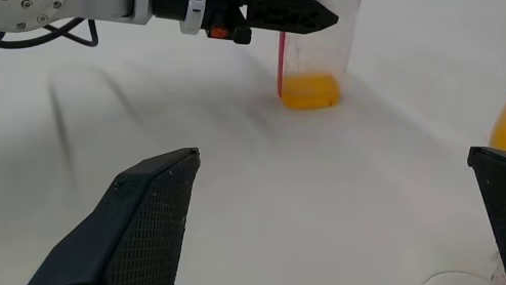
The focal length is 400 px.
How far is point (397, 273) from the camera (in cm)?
23.8
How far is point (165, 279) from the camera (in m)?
0.078
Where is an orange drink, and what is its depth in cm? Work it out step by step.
Pixel: (309, 92)
Edge pixels: (281, 93), (339, 89)
Apparent size = √((339 - 281)² + (93 - 89)²) = 58 px
Real size ≈ 5.4 cm
Distance = focal length · real size / apparent size = 400 · 5.4 / 58 = 37.2 cm
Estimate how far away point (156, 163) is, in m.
0.084
